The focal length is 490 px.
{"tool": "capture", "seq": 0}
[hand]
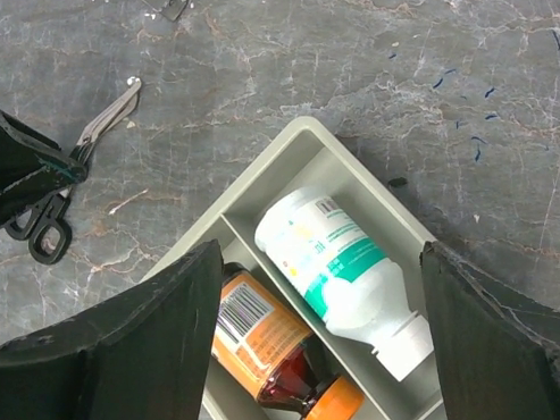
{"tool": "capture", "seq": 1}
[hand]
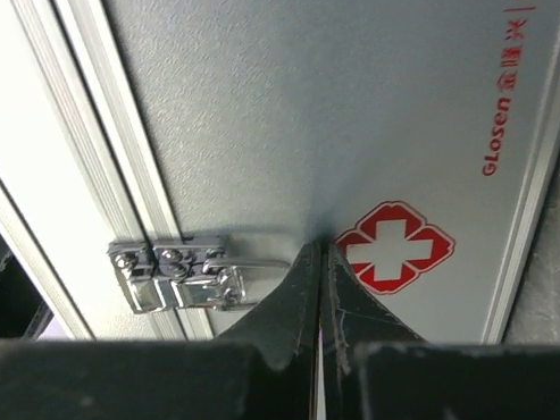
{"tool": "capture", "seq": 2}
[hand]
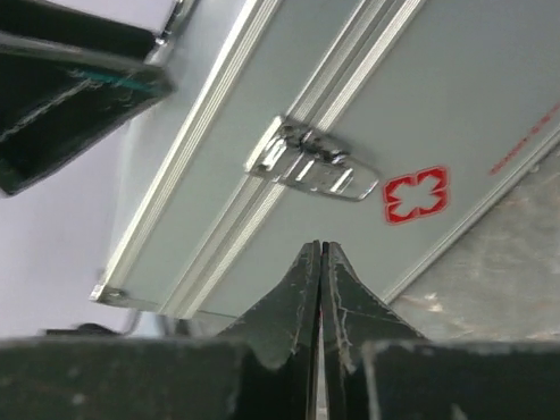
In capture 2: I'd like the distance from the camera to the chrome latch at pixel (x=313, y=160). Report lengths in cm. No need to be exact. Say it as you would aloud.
twenty centimetres
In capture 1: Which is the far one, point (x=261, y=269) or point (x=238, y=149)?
point (x=261, y=269)
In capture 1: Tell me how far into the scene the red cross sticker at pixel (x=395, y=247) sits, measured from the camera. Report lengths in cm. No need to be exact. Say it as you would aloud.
fifteen centimetres
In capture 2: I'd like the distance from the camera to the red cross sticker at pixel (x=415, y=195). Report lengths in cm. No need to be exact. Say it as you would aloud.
twenty-three centimetres
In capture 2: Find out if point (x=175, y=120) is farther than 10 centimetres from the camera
yes
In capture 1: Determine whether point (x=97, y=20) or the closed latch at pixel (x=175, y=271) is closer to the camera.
point (x=97, y=20)
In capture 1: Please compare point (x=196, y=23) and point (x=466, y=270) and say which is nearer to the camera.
point (x=196, y=23)
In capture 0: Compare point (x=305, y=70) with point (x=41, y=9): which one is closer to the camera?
point (x=305, y=70)
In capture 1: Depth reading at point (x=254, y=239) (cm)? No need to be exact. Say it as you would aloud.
fourteen centimetres
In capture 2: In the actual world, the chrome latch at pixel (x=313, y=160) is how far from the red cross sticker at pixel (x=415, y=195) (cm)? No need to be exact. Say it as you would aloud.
six centimetres
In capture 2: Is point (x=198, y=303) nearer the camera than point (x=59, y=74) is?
no
